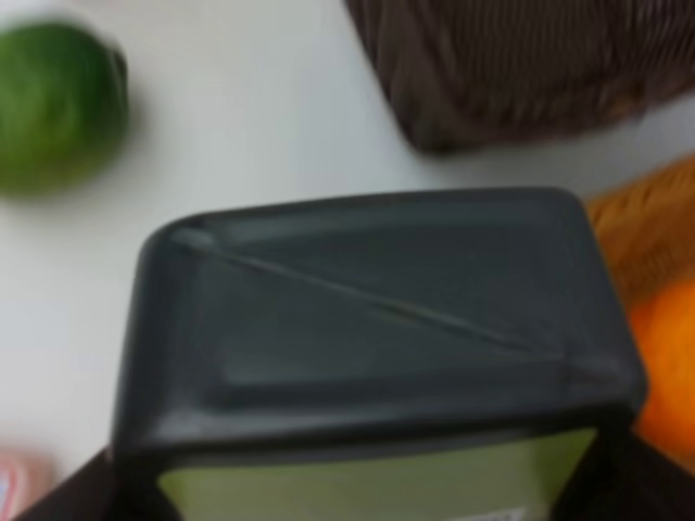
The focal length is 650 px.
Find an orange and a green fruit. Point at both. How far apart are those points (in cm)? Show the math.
Orange: at (662, 320), depth: about 30.3 cm
Green fruit: at (63, 97), depth: about 27.1 cm
Gap across the image: about 27.8 cm
Depth gap = 30.3 - 27.1 = 3.2 cm
Straight-line distance = sqrt(gap across the image^2 + depth gap^2) = sqrt(27.8^2 + 3.2^2) = 28.0 cm
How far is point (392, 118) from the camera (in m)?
0.34
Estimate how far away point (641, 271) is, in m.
0.33
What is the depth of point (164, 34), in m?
0.33
